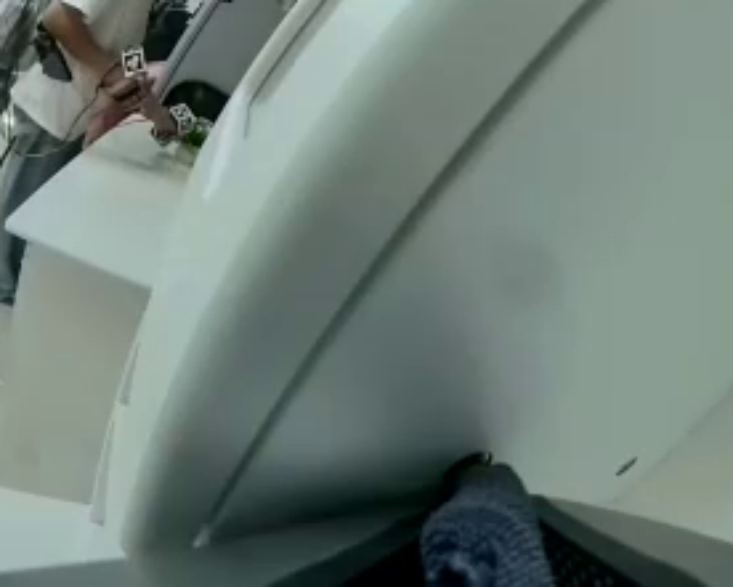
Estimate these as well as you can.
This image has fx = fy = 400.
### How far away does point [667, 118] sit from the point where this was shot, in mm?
52

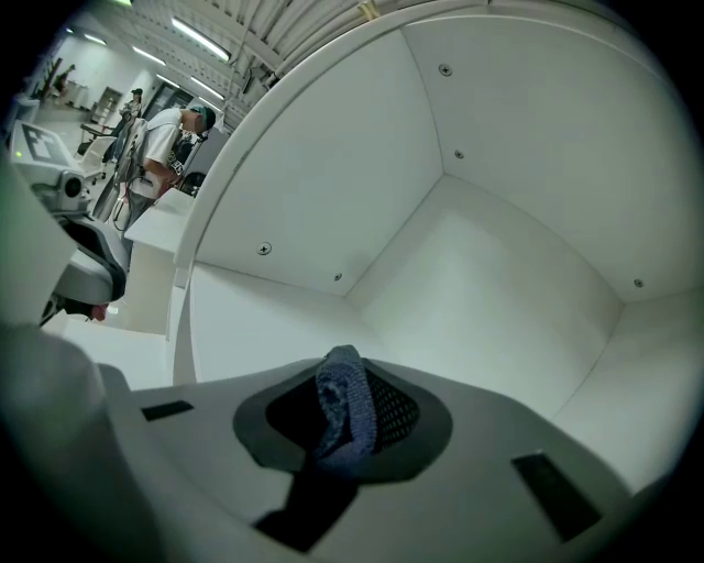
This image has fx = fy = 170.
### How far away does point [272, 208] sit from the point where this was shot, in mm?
134

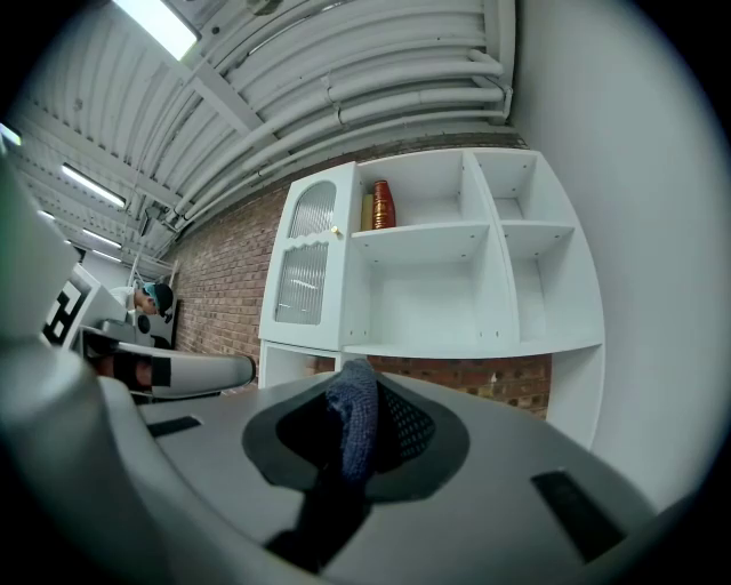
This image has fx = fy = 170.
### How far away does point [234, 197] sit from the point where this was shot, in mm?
1544

